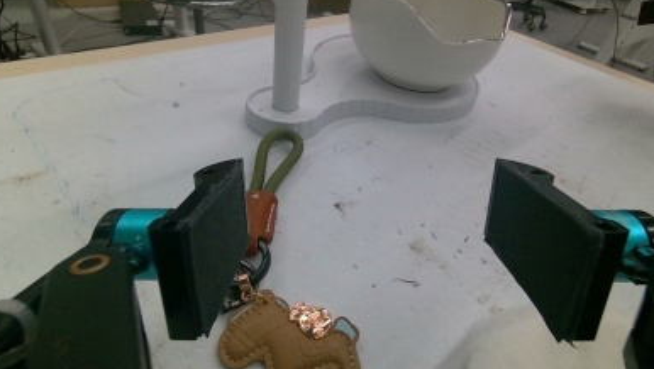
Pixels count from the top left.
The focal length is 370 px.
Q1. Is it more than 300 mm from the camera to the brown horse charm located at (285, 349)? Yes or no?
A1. no

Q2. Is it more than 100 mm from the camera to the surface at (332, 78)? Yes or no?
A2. yes

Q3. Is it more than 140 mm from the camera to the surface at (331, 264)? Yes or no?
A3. yes

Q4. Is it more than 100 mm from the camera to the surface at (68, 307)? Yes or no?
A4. no

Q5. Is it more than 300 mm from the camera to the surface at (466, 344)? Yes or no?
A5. no

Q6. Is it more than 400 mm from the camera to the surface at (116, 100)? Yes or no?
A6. no

